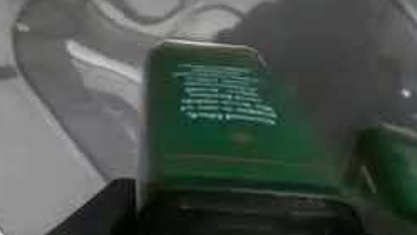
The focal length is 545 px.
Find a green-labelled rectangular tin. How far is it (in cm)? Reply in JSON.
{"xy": [226, 146], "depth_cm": 9.0}
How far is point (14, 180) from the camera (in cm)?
22.0
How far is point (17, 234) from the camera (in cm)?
22.4
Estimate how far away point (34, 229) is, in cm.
22.2
